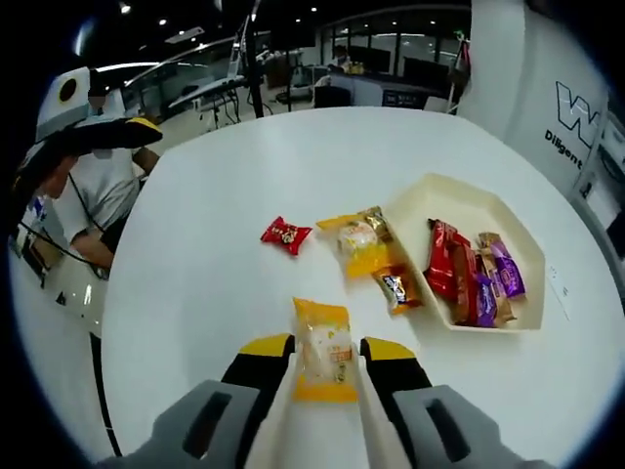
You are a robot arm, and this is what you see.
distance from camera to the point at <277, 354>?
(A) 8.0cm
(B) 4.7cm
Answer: A
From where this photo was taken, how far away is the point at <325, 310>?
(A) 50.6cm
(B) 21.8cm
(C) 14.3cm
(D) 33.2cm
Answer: C
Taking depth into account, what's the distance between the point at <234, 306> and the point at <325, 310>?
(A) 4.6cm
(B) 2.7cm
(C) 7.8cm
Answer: C
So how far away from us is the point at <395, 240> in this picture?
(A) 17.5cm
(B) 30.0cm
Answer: A
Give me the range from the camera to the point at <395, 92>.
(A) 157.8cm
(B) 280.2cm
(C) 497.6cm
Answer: A
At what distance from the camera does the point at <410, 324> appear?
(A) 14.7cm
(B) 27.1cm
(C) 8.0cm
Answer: A
